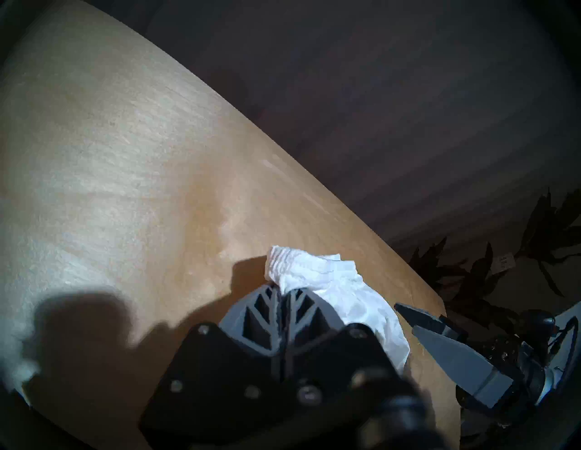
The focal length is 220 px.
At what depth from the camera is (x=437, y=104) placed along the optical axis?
2.190ft

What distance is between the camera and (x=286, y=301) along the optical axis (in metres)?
0.11

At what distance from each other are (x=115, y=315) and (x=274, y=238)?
12.2 centimetres

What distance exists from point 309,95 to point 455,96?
0.50 meters

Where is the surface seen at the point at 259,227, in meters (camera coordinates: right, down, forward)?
(-0.022, 0.003, 0.178)

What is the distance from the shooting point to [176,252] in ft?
0.40

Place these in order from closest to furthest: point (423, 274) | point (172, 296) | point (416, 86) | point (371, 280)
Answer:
point (172, 296) → point (371, 280) → point (416, 86) → point (423, 274)

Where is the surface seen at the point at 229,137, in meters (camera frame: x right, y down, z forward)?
(-0.052, -0.079, 0.196)

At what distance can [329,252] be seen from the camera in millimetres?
241

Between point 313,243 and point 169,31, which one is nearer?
point 313,243

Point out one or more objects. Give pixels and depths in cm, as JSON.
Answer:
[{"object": "white fabric", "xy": [330, 276], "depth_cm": 14.6}]

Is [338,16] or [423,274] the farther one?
[423,274]

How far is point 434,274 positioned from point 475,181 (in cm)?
50.4

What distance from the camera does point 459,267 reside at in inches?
39.43

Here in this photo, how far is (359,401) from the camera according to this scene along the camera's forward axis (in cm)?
4.7

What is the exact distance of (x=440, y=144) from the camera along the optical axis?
775 millimetres

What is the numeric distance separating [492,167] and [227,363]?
1199mm

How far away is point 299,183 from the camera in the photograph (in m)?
0.25
